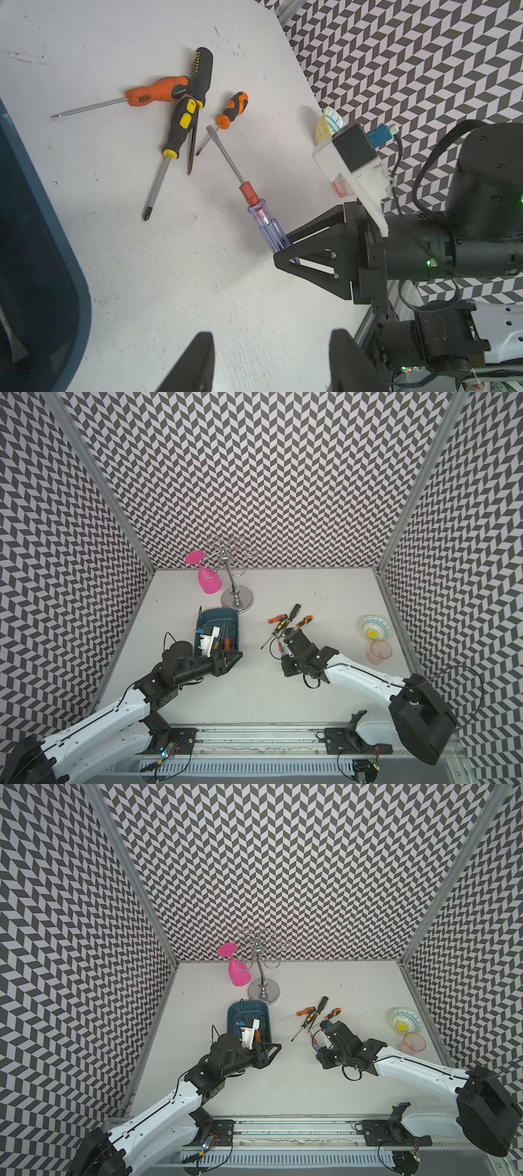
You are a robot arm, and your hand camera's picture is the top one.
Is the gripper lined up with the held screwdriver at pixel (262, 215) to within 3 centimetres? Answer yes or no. No
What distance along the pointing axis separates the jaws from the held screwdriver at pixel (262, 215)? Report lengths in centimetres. It's 16.9 centimetres.
